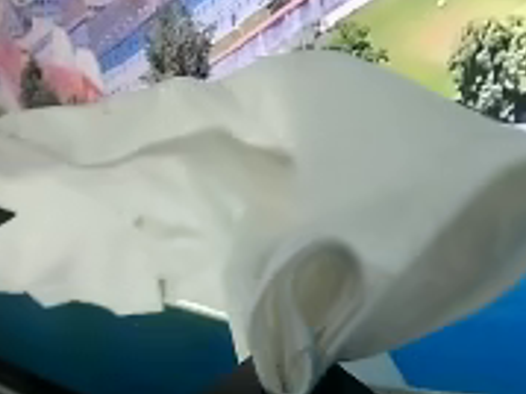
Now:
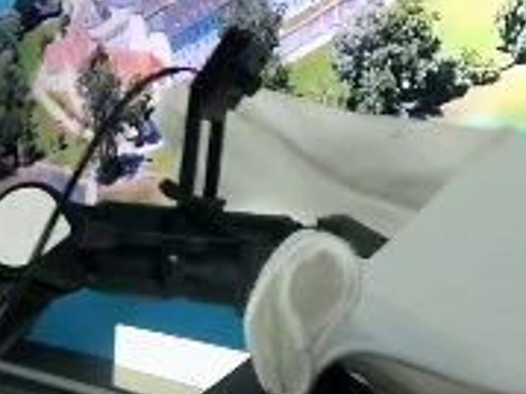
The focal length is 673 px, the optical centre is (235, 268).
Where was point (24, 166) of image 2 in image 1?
out of view
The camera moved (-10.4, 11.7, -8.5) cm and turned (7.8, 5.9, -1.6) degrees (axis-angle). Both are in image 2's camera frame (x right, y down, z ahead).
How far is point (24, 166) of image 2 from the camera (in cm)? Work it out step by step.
In image 1: out of view, so can't triangulate
Estimated depth ~ 76.8 cm
